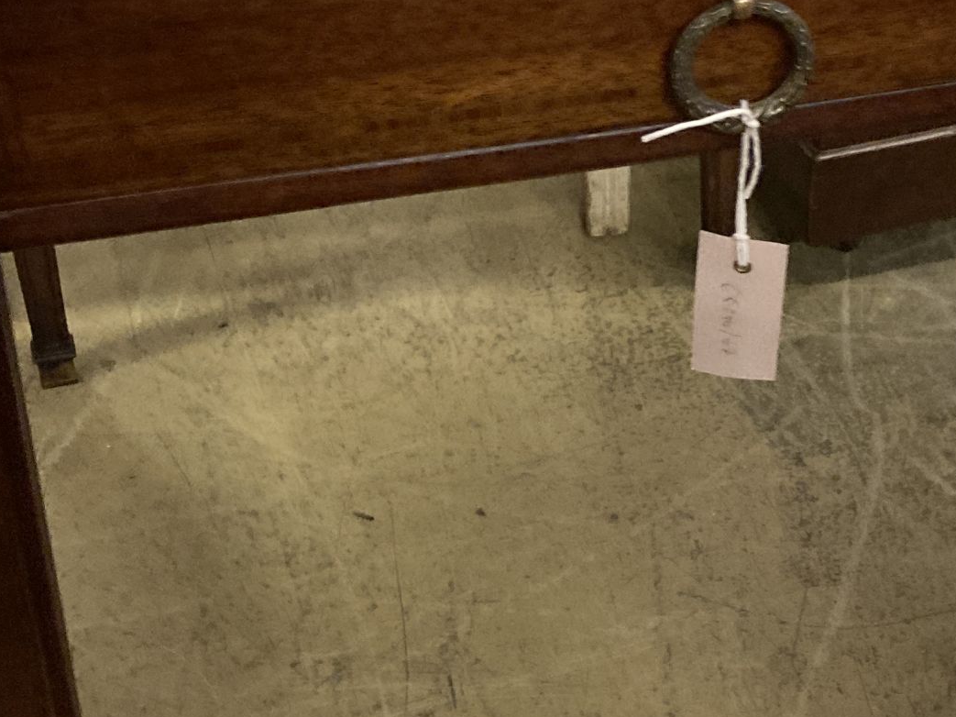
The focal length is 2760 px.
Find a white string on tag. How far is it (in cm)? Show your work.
Pixel: (743, 161)
Edges: (717, 110), (748, 271)
Size in the image = sqrt((748 - 717)**2 + (271 - 110)**2) = 164 px
Real size ~ 5.3 cm
Depth = focal length * real size / size in the image = 2760 * 5.3 / 164 = 89.2 cm
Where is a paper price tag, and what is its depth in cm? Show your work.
Pixel: (739, 308)
Edges: (729, 235), (733, 374)
Size in the image = sqrt((733 - 729)**2 + (374 - 235)**2) = 139 px
Real size ~ 4.7 cm
Depth = focal length * real size / size in the image = 2760 * 4.7 / 139 = 93.3 cm
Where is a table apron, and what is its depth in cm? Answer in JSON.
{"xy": [604, 15], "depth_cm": 84.0}
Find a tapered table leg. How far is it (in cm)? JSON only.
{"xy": [13, 687], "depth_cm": 91.3}
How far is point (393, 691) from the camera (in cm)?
137.2
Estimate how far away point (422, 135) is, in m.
0.845
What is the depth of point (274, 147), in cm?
83.2
